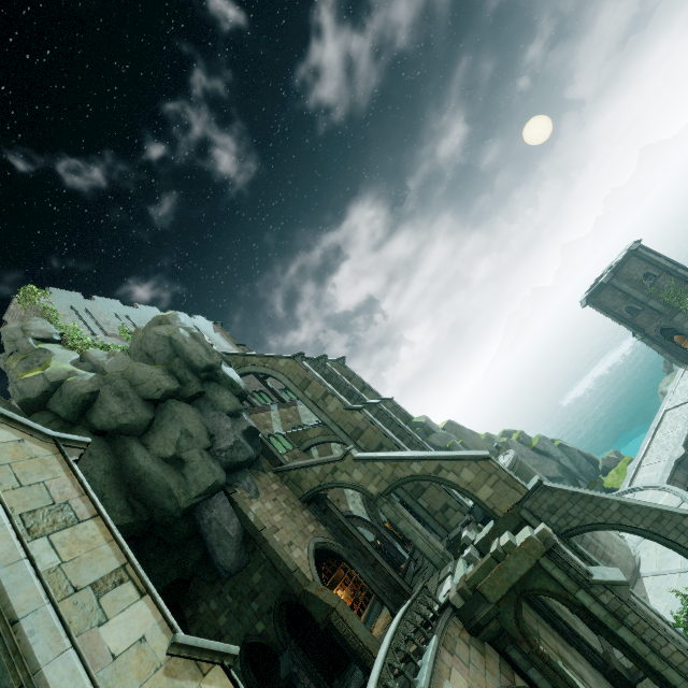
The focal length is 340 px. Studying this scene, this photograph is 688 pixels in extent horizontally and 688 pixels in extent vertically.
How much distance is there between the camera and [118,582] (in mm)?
7008

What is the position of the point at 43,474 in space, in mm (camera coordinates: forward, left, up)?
(7855, 6861, -2983)

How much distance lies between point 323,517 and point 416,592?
26.1 ft

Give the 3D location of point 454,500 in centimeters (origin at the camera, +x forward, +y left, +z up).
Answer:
(2145, -687, -975)

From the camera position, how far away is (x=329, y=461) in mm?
20078

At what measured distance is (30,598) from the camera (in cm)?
593

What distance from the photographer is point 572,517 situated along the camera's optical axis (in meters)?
15.6

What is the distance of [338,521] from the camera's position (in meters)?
20.0

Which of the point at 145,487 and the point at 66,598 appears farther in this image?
the point at 145,487

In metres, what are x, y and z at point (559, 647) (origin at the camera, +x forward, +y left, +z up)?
(14.56, -9.12, -12.86)

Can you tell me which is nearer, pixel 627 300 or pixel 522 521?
pixel 522 521

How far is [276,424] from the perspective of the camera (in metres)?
26.7

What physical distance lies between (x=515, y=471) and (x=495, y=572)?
9762mm

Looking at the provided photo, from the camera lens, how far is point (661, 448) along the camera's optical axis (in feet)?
81.9

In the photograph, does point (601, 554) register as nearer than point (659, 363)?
Yes

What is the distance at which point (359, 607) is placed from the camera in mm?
21219

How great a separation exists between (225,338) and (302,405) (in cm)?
1288

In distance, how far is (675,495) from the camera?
20.4 m

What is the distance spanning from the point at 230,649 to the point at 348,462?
42.4 feet

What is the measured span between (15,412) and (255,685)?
1923 cm

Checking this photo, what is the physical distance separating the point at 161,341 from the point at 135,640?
1783 cm

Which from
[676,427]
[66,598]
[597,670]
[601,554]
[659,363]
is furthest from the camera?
[659,363]

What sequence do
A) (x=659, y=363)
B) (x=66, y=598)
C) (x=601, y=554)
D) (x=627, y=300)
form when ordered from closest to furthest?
1. (x=66, y=598)
2. (x=601, y=554)
3. (x=627, y=300)
4. (x=659, y=363)
